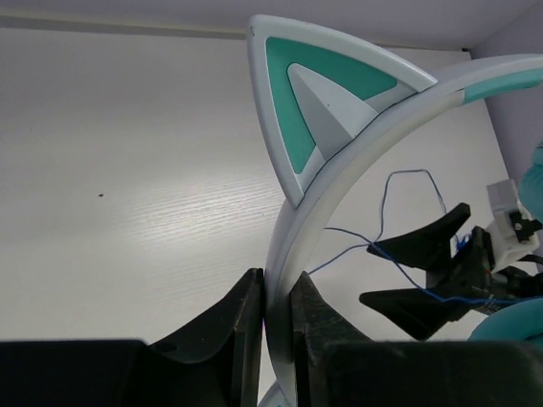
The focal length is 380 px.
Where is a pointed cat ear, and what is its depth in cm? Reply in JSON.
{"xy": [324, 81], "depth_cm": 10.3}
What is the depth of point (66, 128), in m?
0.436
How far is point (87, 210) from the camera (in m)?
0.432
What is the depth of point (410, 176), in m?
0.689
